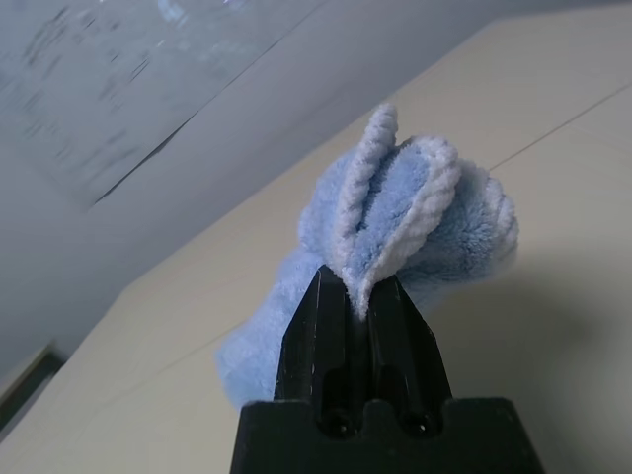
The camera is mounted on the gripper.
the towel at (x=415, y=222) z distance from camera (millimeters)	107
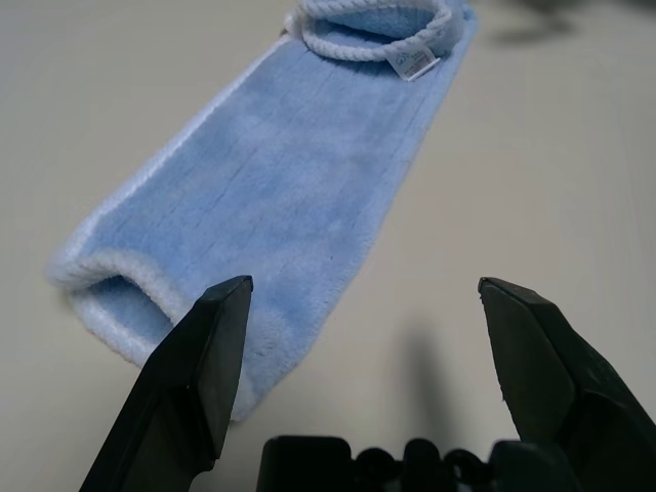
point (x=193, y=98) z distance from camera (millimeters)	258
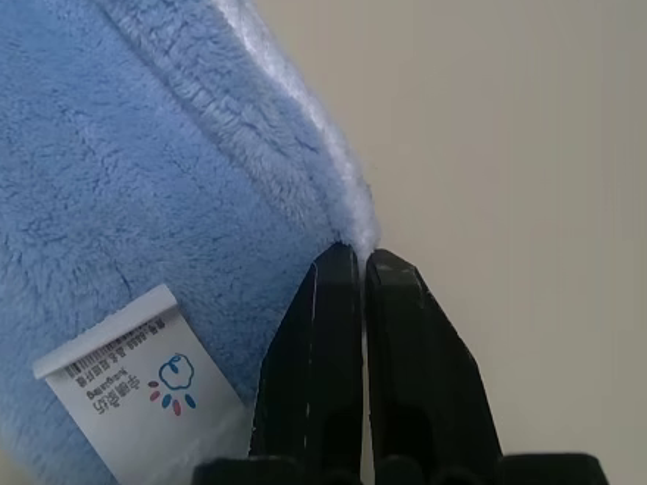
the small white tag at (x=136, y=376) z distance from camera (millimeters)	123
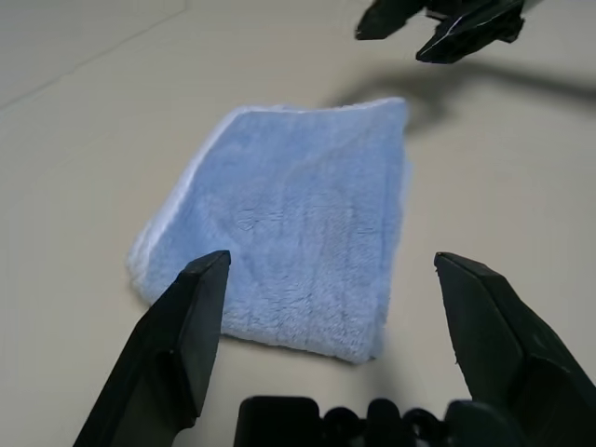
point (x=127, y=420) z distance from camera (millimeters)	63
